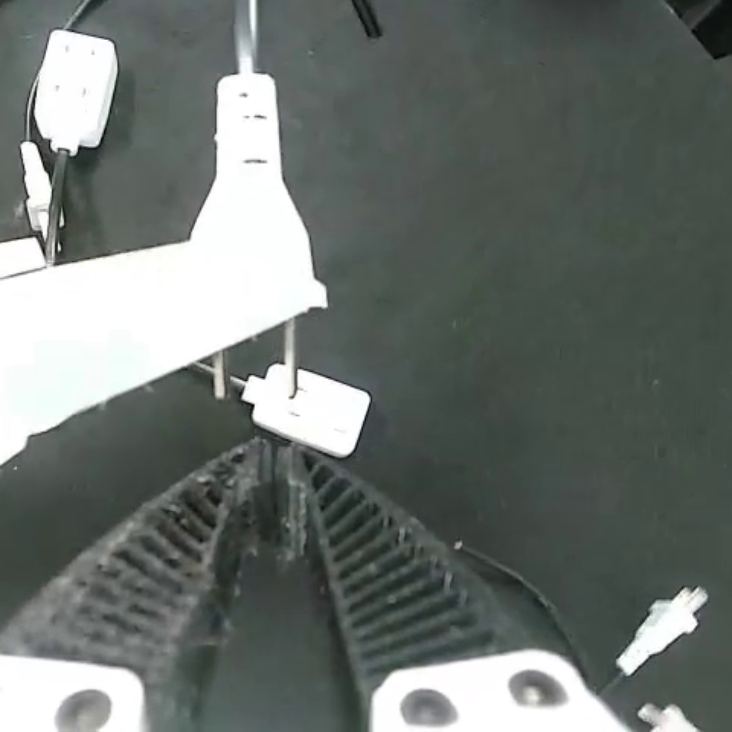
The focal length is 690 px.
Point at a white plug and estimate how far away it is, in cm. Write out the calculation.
Pixel: (78, 72)
Opposite edges: (62, 148), (86, 36)
Apparent size = √((86 − 62)² + (148 − 36)²) = 115 px
True size ≈ 5.6 cm
Depth = focal length × true size ÷ apparent size = 690 × 5.6 ÷ 115 = 33.6 cm
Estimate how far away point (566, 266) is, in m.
0.383
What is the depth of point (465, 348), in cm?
36.4
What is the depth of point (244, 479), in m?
0.121
